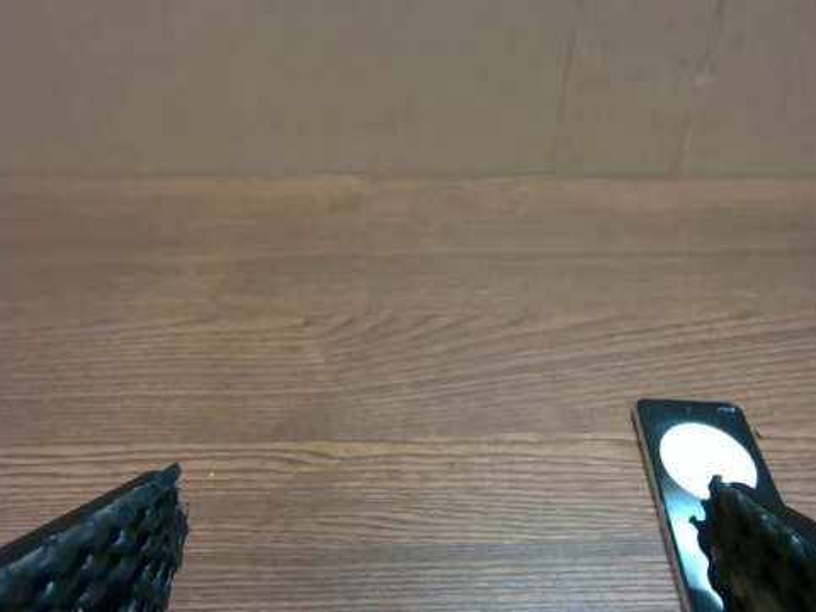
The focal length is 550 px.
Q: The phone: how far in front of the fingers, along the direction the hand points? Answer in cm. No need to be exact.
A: Around 21 centimeters forward.
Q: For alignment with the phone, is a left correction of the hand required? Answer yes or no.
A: no
